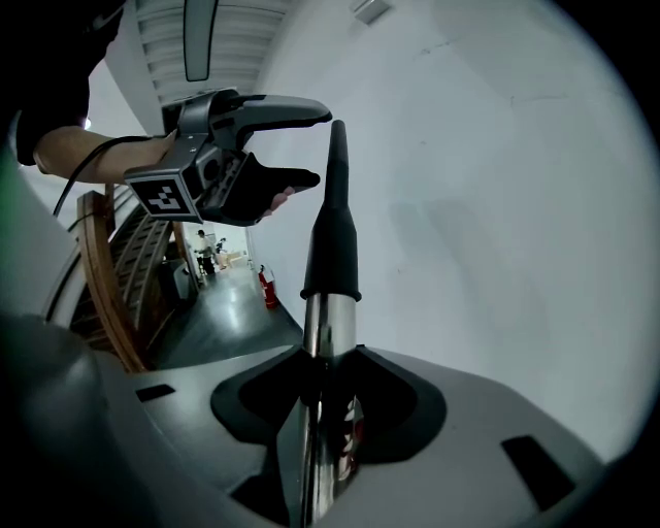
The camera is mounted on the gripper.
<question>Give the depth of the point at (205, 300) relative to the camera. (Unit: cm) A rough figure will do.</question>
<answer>I'd say 213 cm.</answer>
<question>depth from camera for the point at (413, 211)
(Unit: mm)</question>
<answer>The camera is 247 mm from the point at (413, 211).</answer>
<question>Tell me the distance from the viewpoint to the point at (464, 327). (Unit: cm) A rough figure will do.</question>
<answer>The point at (464, 327) sits about 20 cm away.</answer>
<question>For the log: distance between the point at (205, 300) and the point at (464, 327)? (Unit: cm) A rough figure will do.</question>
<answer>I'd say 301 cm.</answer>
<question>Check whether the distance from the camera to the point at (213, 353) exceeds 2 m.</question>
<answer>no</answer>
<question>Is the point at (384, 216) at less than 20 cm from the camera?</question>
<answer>no</answer>
